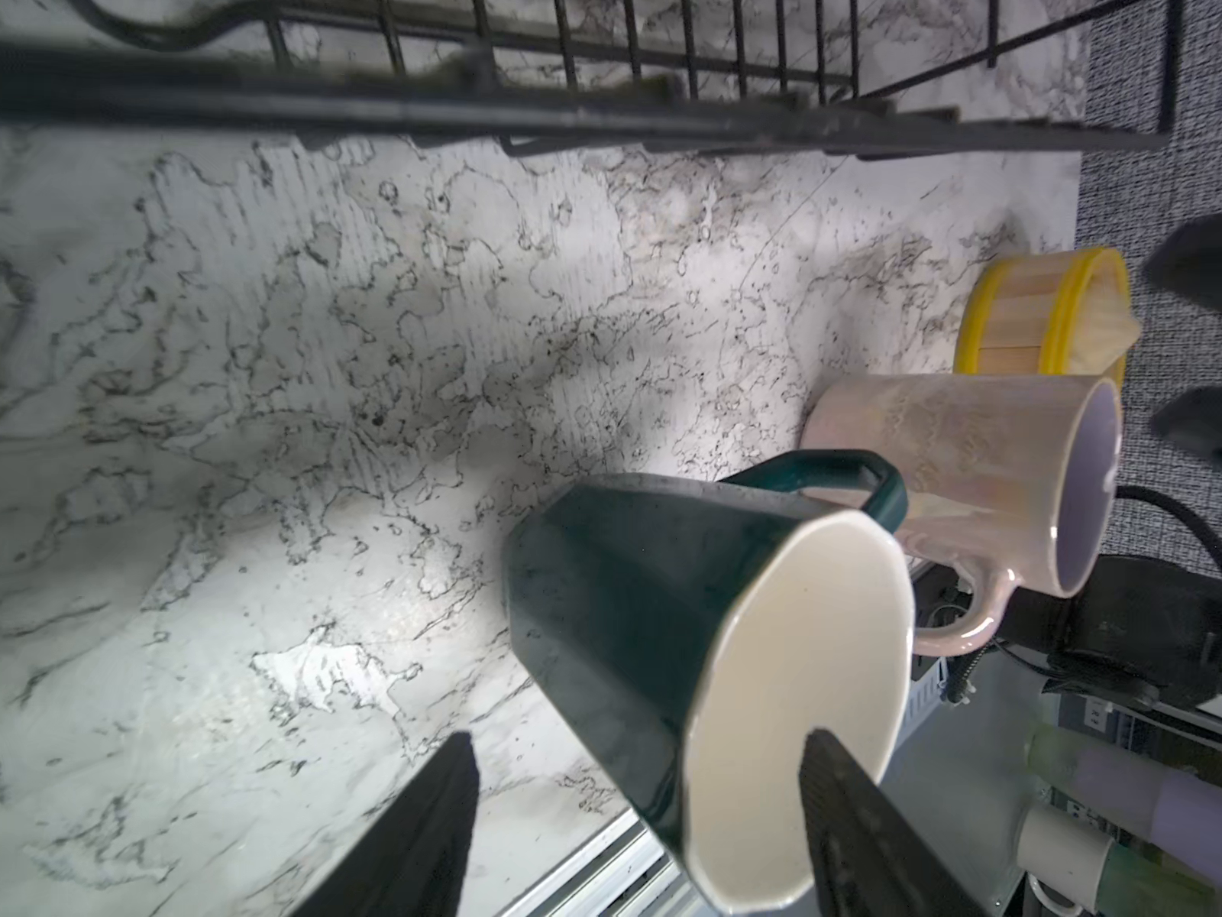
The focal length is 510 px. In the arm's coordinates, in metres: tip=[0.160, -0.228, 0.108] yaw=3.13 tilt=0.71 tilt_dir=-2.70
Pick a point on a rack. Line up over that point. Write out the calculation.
Rack: pixel (845, 116)
Going straight down, the gripper lands at: (630, 757)
Error right in the picture ≈ 0.029 m
Error up in the picture ≈ 0.103 m
Picture right, in the arm's axes = (cos(yaw), sin(yaw)) = (cos(3.13), sin(3.13)) = (-1.000, 0.012)
Picture up, in the arm's axes = (-sin(yaw), cos(yaw)) = (-0.012, -1.000)
Move = error right × picture right + error up × picture up = 0.029 × (-1.000, 0.012) + 0.103 × (-0.012, -1.000) = (-0.030, -0.103) m
Goal = tip + move = (0.160, -0.228) + (-0.030, -0.103) = (0.130, -0.331) m
Distance to move = √((-0.030)² + (-0.103)²) = 0.107 m
Lined up before the move (within 0.02 m)? 0.107 ≥ 0.02, so no
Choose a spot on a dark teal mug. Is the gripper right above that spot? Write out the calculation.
Dark teal mug: pixel (712, 606)
Going straight down, the gripper lands at: (630, 757)
Error right in the picture ≈ 0.017 m
Error up in the picture ≈ 0.024 m
Picture right, in the arm's axes = (cos(yaw), sin(yaw)) = (cos(3.13), sin(3.13)) = (-1.000, 0.012)
Picture up, in the arm's axes = (-sin(yaw), cos(yaw)) = (-0.012, -1.000)
Move = error right × picture right + error up × picture up = 0.017 × (-1.000, 0.012) + 0.024 × (-0.012, -1.000) = (-0.017, -0.024) m
Goal = tip + move = (0.160, -0.228) + (-0.017, -0.024) = (0.143, -0.252) m
Distance to move = √((-0.017)² + (-0.024)²) = 0.029 m
Lined up (within 0.02 m)? 0.029 ≥ 0.02, so no
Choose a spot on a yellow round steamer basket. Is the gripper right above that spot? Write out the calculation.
Yellow round steamer basket: pixel (1033, 294)
Going straight down, the gripper lands at: (630, 757)
Error right in the picture ≈ 0.384 m
Error up in the picture ≈ 0.112 m
Picture right, in the arm's axes = (cos(yaw), sin(yaw)) = (cos(3.13), sin(3.13)) = (-1.000, 0.012)
Picture up, in the arm's axes = (-sin(yaw), cos(yaw)) = (-0.012, -1.000)
Move = error right × picture right + error up × picture up = 0.384 × (-1.000, 0.012) + 0.112 × (-0.012, -1.000) = (-0.385, -0.107) m
Goal = tip + move = (0.160, -0.228) + (-0.385, -0.107) = (-0.225, -0.335) m
Distance to move = √((-0.385)² + (-0.107)²) = 0.400 m
Lined up (within 0.02 m)? 0.400 ≥ 0.02, so no
